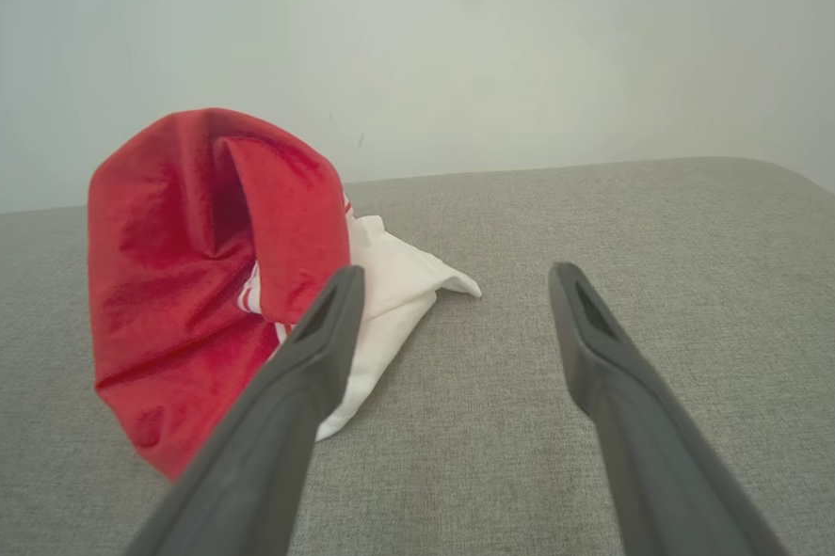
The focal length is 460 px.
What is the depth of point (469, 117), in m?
0.60
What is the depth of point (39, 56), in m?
0.55
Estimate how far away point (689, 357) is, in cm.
23.5
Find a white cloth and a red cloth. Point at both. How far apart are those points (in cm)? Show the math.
White cloth: at (408, 274), depth ≈ 25.6 cm
Red cloth: at (215, 194), depth ≈ 21.0 cm
Difference in the image plane ≈ 9.1 cm
Depth difference = 25.6 - 21.0 = 4.6 cm
Total distance = √(difference in the image plane² + depth difference²) = √(9.1² + 4.6²) = 10.2 cm
